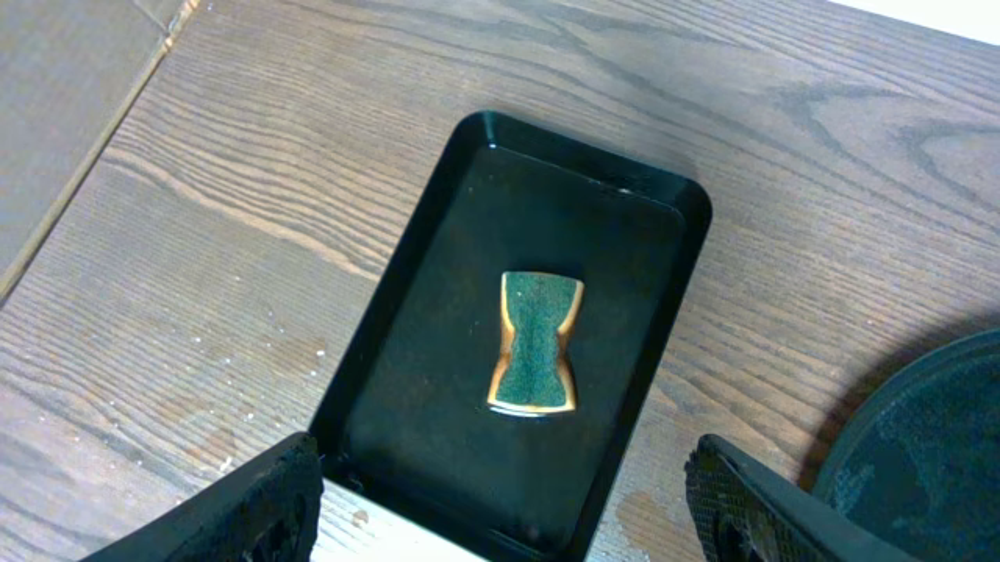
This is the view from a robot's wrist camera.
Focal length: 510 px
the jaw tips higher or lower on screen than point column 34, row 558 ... higher
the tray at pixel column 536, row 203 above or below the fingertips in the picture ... above
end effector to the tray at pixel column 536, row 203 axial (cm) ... 30.0
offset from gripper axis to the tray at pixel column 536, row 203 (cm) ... right by 2.4, down by 4.4
